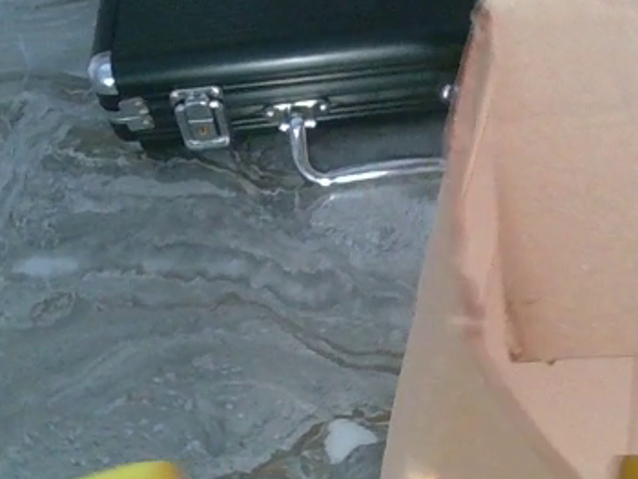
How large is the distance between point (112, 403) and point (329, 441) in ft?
0.327

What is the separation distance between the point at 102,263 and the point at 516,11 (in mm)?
320

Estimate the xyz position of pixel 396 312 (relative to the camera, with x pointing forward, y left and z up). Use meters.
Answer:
(0.340, -0.037, -0.035)

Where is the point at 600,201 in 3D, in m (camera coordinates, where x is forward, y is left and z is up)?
(0.081, -0.033, 0.004)

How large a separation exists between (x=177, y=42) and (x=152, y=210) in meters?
0.089

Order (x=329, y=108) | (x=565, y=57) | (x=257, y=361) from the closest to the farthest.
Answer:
1. (x=565, y=57)
2. (x=257, y=361)
3. (x=329, y=108)

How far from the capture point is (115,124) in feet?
1.277

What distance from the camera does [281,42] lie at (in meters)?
0.361

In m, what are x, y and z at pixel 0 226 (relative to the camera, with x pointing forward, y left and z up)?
(0.394, 0.168, 0.007)

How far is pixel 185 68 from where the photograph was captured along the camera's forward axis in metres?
0.361

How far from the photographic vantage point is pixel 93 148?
0.421 meters

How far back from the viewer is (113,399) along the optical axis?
0.330 m

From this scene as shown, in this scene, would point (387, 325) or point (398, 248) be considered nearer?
point (387, 325)

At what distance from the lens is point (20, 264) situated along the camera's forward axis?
378mm

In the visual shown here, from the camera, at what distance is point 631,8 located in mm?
76

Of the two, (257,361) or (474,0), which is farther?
(474,0)

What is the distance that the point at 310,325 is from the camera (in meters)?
0.341

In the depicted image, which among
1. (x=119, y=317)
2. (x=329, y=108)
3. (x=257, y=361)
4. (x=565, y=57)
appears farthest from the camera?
(x=329, y=108)

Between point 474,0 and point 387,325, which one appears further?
point 474,0

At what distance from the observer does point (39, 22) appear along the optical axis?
0.494m

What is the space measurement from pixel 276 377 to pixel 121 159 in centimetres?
16.6

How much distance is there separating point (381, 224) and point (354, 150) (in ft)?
0.175

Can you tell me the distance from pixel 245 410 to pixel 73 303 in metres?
0.106
